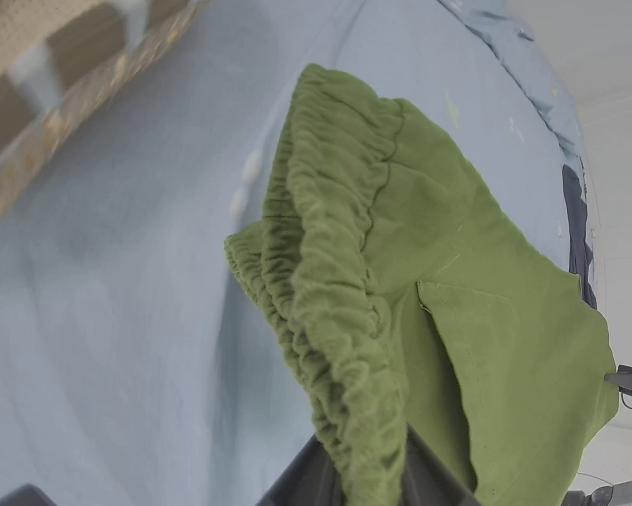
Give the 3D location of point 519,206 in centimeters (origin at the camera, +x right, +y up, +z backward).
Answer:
(26.4, 7.2, -25.6)

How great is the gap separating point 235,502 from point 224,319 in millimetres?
99

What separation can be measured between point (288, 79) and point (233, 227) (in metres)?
0.10

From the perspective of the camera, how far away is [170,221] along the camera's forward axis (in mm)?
105

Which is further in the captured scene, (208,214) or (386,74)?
(386,74)

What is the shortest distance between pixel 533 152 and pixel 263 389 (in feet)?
1.79

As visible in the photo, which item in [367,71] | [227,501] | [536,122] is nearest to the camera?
[227,501]

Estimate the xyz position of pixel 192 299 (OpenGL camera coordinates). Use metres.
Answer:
(-0.055, -0.019, -0.102)

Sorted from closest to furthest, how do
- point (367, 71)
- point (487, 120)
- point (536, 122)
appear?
point (367, 71) → point (487, 120) → point (536, 122)

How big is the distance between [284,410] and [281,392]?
1.0 centimetres

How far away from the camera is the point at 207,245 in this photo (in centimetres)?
10.8

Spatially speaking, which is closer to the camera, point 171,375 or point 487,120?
point 171,375

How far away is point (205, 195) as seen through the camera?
4.42 inches

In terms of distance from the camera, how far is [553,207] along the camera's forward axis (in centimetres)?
34.2

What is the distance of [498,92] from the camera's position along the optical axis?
0.995ft

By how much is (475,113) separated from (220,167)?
0.978ft

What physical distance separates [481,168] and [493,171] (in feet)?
0.11

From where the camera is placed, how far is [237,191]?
0.12m

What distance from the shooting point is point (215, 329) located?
0.339 ft

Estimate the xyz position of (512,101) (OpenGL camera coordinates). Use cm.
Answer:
(34.8, 30.6, -33.5)

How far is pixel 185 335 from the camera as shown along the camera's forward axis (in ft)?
0.32

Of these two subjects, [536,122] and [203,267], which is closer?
[203,267]

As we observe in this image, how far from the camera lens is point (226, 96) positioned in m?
0.12
